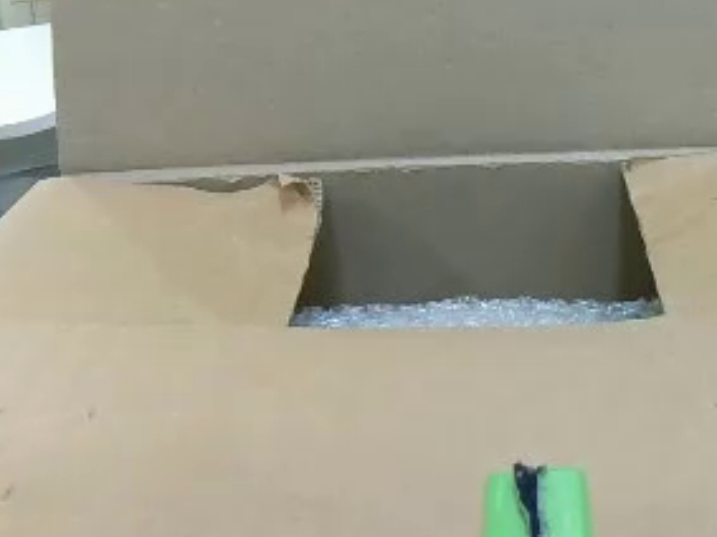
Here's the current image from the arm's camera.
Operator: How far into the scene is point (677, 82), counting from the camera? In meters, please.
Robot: about 0.343 m
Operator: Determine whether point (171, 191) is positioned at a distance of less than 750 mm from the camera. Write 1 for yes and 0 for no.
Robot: 1
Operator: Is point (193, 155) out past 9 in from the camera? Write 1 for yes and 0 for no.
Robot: 1
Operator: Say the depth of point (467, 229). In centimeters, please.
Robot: about 36.4 cm
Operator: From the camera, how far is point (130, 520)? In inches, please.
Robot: about 7.1 in
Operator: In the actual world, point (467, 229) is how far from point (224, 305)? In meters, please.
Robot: about 0.125 m
